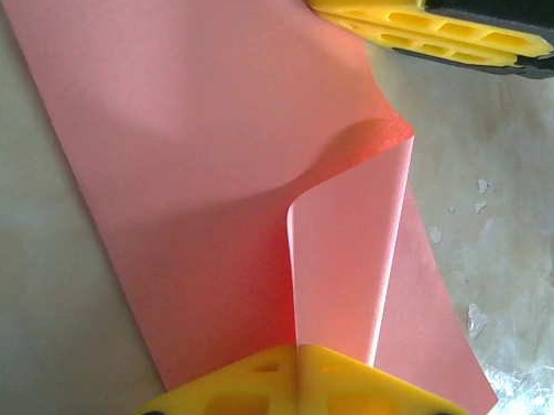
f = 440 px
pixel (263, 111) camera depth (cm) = 10.6
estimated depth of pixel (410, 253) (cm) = 14.1
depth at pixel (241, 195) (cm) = 9.8
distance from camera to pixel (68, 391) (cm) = 7.2
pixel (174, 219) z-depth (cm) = 8.7
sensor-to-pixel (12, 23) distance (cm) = 7.3
